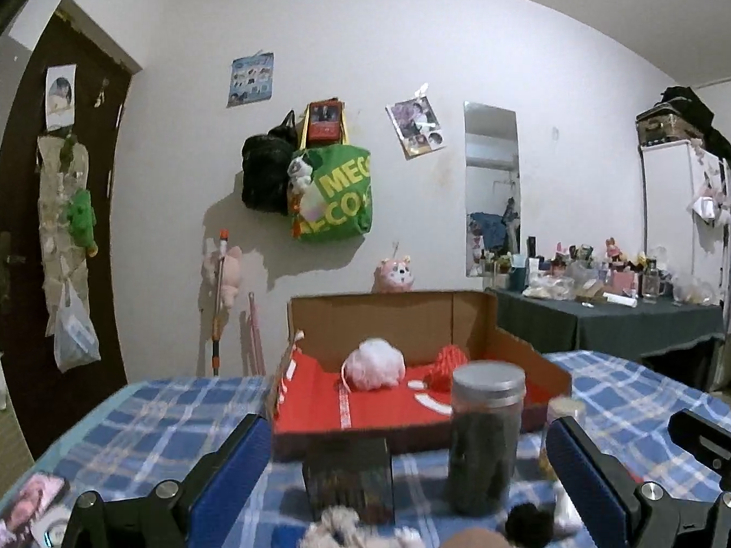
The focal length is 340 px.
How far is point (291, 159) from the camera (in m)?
1.097
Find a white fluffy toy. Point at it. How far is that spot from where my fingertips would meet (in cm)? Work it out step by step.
Where the fingertips would meet: pixel (406, 410), depth ≈ 13.1 cm
White fluffy toy: pixel (375, 364), depth ≈ 49.2 cm
Forward = object depth - fingertip depth = 49.2 - 13.1 = 36.1 cm
Right of the fingertips ≈ -4.6 cm
Down from the fingertips ≈ 2.7 cm
Distance = sqrt(forward^2 + right^2 + down^2) = sqrt(36.1^2 + (-4.6)^2 + 2.7^2) = 36.5 cm
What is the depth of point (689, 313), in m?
1.095
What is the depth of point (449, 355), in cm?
52.3
